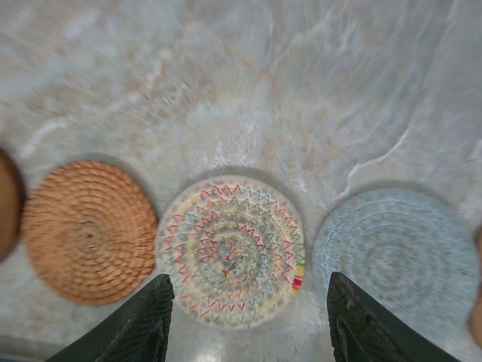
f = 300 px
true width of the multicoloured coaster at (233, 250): 10.0 centimetres
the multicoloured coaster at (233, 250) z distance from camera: 20.3 centimetres
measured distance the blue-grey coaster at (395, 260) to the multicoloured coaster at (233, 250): 10.7 centimetres
